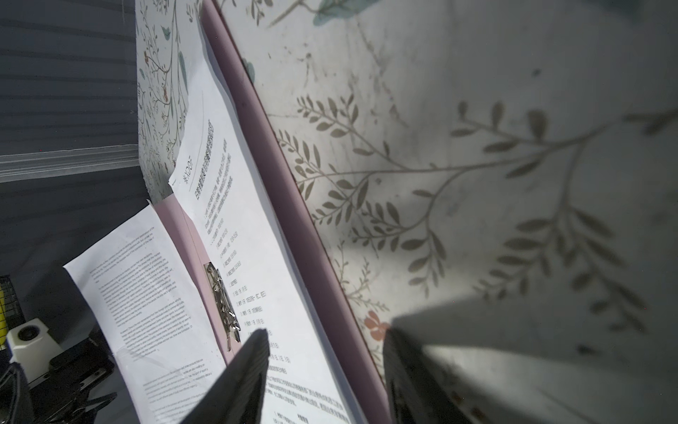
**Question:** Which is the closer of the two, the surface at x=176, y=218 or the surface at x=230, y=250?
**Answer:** the surface at x=230, y=250

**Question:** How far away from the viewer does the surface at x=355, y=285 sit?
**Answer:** roughly 10.4 centimeters

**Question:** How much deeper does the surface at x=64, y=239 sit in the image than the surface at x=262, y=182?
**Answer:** roughly 47.0 centimeters

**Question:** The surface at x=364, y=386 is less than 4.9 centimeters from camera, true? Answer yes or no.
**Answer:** no

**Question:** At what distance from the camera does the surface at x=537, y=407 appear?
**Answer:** roughly 6.1 centimeters

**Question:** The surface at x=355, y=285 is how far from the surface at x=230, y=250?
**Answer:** roughly 13.3 centimeters

